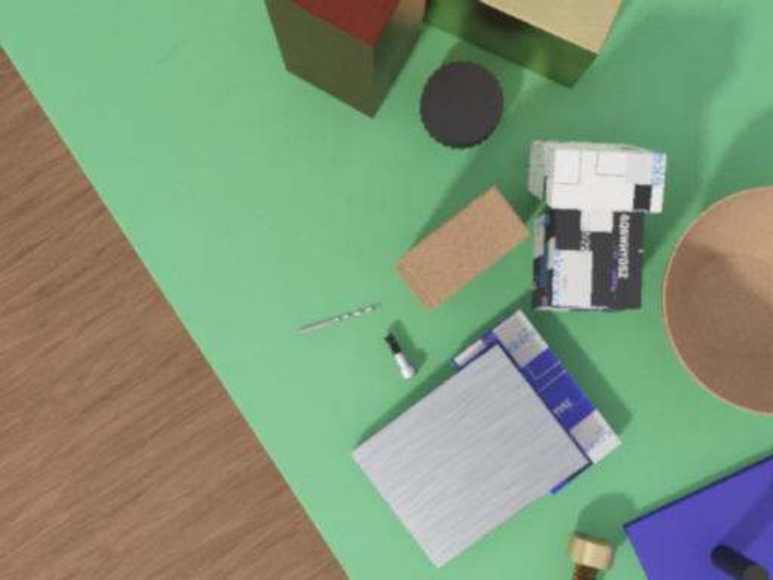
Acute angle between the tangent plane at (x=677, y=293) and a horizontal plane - 55 deg
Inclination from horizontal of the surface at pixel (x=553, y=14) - 0 deg
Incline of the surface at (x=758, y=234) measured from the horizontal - 54 deg
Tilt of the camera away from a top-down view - 3 deg
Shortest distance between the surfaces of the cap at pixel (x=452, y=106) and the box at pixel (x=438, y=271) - 38 mm
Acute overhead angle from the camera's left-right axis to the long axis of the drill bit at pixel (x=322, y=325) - 18 deg
